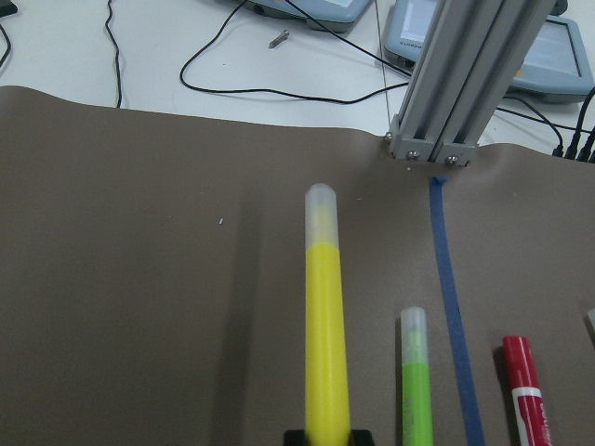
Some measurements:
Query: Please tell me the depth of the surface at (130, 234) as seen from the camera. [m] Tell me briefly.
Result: From the lens, the surface at (130, 234) is about 0.296m away.
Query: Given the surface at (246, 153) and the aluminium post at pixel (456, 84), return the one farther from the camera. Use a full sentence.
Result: Comparing the surface at (246, 153) with the aluminium post at pixel (456, 84), the object at greater depth is the surface at (246, 153).
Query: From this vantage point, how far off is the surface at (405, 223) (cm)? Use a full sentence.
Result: The estimated depth of the surface at (405, 223) from the camera is 32.5cm.
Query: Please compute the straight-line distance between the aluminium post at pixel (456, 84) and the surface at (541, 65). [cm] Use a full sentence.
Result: The distance from the aluminium post at pixel (456, 84) to the surface at (541, 65) is 42.6cm.
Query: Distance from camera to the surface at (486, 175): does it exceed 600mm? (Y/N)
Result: N
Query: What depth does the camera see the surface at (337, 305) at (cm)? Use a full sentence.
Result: Along the camera's viewing axis, the surface at (337, 305) is 18.0cm out.
